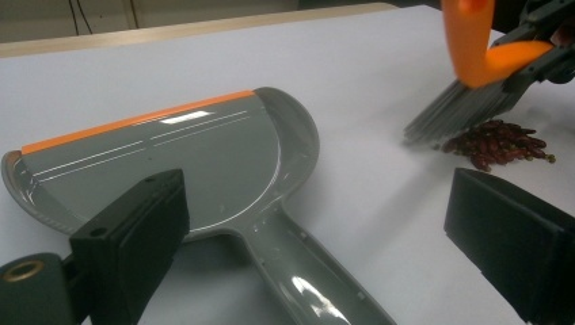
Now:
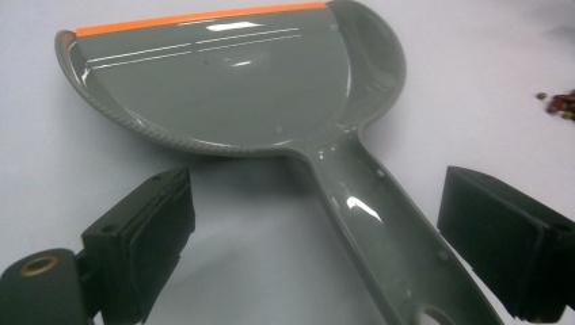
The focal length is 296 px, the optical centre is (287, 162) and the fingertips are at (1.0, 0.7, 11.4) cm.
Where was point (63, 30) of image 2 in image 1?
[9, 152]
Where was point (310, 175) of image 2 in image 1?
[245, 249]
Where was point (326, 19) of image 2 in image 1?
[255, 104]
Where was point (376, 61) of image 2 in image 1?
[299, 134]
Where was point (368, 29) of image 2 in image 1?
[287, 108]
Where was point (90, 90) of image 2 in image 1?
[37, 204]
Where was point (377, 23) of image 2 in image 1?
[293, 103]
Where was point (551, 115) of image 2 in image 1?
[448, 156]
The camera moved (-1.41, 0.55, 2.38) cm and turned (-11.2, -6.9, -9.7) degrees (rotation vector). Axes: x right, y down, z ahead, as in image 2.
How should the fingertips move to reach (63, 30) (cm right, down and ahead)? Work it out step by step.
In image 1: (9, 152)
Lens distortion: small
With the camera's turn undone = (9, 152) rotated by (11.2, 6.9, 9.7) degrees = (70, 55)
Shift in y = 55 - 30 = 25 px
Pixels from centre = 55 - 162 = -107 px
Depth = (focal length · move down - pixels from centre · move ahead) / shift = (296 · 0.55 - (-107) · 2.38) / 25 = (162.8 - (-254.66)) / 25 = 417.46 / 25 = 16.7 cm
Right of the camera ≈ -12.9 cm
Down from the camera ≈ -7.6 cm
From the fingertips = (right, down, depth) - fingertips = (-12.9, -7.6, 16.7) - (1.0, 0.7, 11.4) = (-13.9, -8.3, 5.3) cm
Between the fingers? no
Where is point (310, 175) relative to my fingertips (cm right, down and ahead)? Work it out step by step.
In image 1: (245, 249)
Lens distortion: small
With the camera's turn undone = (245, 249) rotated by (11.2, 6.9, 9.7) degrees = (273, 183)
Shift in x = 273 - 310 = -37 px
Pixels from centre = 273 - 287 = -14 px
Depth = (focal length · move right - pixels from centre · move ahead) / shift = (296 · (-1.41) - (-14) · 2.38) / (-37) = (-417.36 - (-33.32)) / (-37) = -384.04 / (-37) = 10.4 cm
Right of the camera = (x - centre x) · depth / focal length = (310 - 287) · 10.4 / 296 = 0.8 cm
Down from the camera = (y - centre y) · depth / focal length = (175 - 162) · 10.4 / 296 = 0.5 cm
From the fingertips = (right, down, depth) - fingertips = (0.8, 0.5, 10.4) - (1.0, 0.7, 11.4) = (-0.2, -0.2, -1.0) cm
Between the fingers? yes
